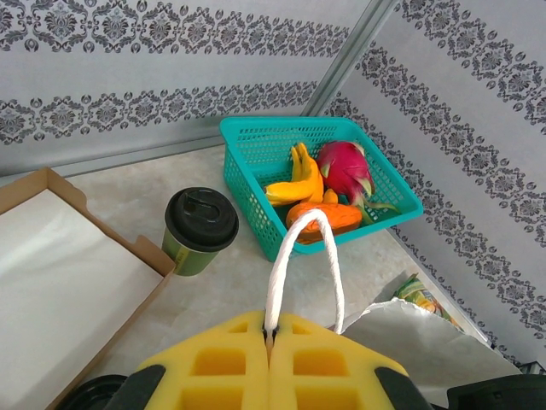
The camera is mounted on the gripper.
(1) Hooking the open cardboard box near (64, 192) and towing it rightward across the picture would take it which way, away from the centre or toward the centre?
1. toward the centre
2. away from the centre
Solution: 1
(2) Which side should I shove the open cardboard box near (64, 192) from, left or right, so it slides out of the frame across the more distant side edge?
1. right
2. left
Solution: 2
